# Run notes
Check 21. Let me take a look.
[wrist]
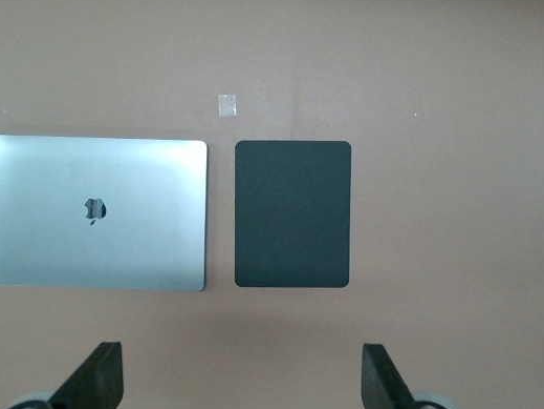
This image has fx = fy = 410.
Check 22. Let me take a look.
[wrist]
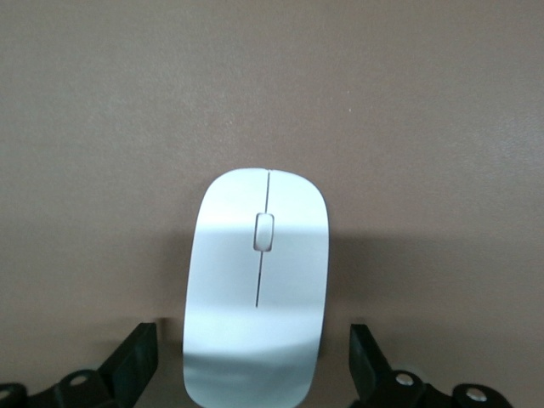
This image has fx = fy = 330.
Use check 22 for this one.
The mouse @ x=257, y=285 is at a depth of 14.1 cm.
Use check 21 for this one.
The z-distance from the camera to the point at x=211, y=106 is 56.8 cm.
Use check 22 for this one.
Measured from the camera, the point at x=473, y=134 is 16.2 cm away.
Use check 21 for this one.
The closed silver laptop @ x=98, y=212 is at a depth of 56.4 cm.
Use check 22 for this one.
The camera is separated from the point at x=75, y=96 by 14.8 cm.
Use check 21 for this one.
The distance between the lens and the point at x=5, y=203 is 56.2 cm.
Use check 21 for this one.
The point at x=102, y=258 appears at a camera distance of 56.9 cm.
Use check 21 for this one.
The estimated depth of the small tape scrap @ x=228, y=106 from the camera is 56.7 cm.
